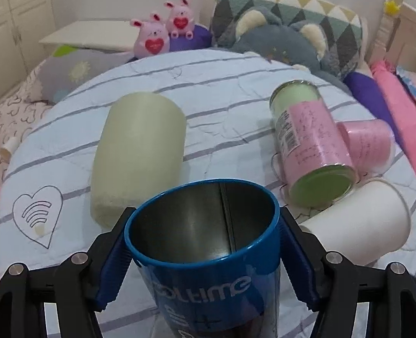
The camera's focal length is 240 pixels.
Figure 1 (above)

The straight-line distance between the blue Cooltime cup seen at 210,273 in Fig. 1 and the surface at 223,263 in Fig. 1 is 0.5 centimetres.
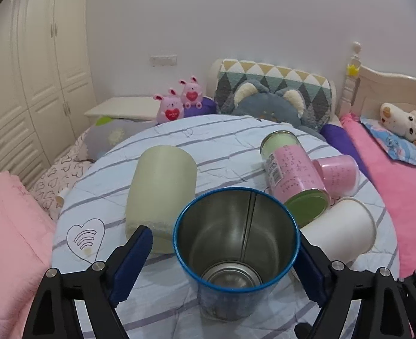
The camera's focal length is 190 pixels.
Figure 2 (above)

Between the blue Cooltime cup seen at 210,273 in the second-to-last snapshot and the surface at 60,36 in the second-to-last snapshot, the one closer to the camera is the blue Cooltime cup seen at 210,273 in the second-to-last snapshot.
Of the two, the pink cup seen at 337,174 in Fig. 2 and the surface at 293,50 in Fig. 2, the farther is the surface at 293,50 in Fig. 2.
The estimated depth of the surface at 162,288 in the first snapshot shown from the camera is 7.7 centimetres.
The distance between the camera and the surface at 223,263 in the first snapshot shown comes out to 6.9 centimetres.
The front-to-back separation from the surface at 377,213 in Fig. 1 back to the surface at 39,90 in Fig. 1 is 77.0 centimetres.
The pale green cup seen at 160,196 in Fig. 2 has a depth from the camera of 16.8 centimetres.
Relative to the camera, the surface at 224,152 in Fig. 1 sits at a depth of 25.4 centimetres.
